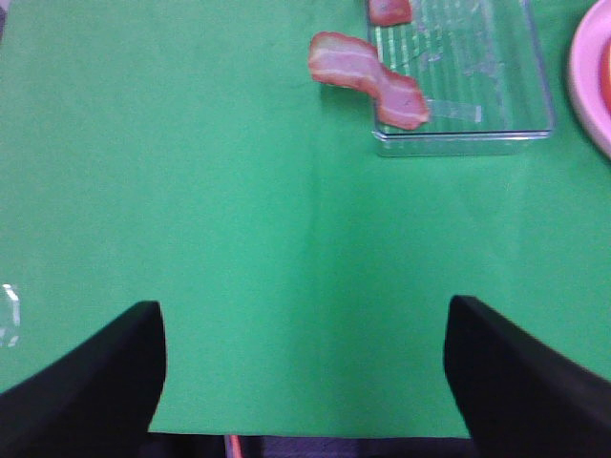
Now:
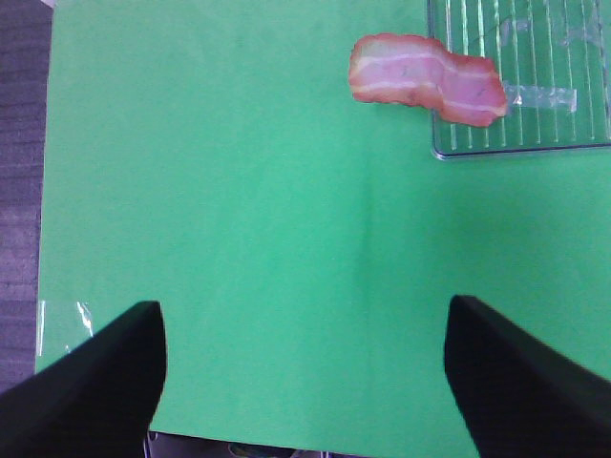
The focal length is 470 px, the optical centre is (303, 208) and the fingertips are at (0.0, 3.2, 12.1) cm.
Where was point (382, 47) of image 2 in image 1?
[334, 42]
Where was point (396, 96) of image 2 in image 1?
[347, 82]
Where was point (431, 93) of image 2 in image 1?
[373, 85]
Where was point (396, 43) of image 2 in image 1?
[345, 42]
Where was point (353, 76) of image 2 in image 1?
[312, 62]
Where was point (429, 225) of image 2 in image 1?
[370, 211]
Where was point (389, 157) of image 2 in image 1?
[333, 152]
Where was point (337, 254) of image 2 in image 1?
[285, 239]
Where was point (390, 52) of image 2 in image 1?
[341, 47]
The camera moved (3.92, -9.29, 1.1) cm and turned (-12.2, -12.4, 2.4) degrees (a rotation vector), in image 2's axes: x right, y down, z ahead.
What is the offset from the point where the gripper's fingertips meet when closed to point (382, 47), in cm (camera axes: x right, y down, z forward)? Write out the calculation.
Match in image 1: (334, 42)
Lens distortion: small
With the camera's turn undone = (334, 42) rotated by (12.2, 12.4, -2.4) degrees = (439, -96)
Disparity in y = -96 - 47 = -143 px
Pixels from centre = -96 - 208 = -304 px
Depth = (focal length * move down - pixels from centre * move ahead) / disparity = (470 * (-9.29) - (-304) * 1.1) / (-143) = (-4366.3 - (-334.4)) / (-143) = -4031.9 / (-143) = 28.2 cm
Right of the camera = (x - centre x) * depth / focal length = (382 - 303) * 28.2 / 470 = 4.7 cm
Down from the camera = (y - centre y) * depth / focal length = (47 - 208) * 28.2 / 470 = -9.7 cm
Offset = (right, down, depth) - fingertips = (4.7, -9.7, 28.2) - (0.0, 3.2, 12.1) = (4.7, -12.9, 16.1) cm
Would closing now pinch that exact spot? no
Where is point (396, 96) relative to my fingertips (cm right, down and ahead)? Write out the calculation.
Match in image 1: (347, 82)
Lens distortion: small
With the camera's turn undone = (347, 82) rotated by (12.2, 12.4, -2.4) degrees = (454, -47)
Disparity in y = -47 - 96 = -143 px
Pixels from centre = -47 - 208 = -255 px
Depth = (focal length * move down - pixels from centre * move ahead) / disparity = (470 * (-9.29) - (-255) * 1.1) / (-143) = (-4366.3 - (-280.5)) / (-143) = -4085.8 / (-143) = 28.6 cm
Right of the camera = (x - centre x) * depth / focal length = (396 - 303) * 28.6 / 470 = 5.7 cm
Down from the camera = (y - centre y) * depth / focal length = (96 - 208) * 28.6 / 470 = -6.8 cm
Offset = (right, down, depth) - fingertips = (5.7, -6.8, 28.6) - (0.0, 3.2, 12.1) = (5.7, -10.0, 16.5) cm
Would closing now pinch that exact spot? no
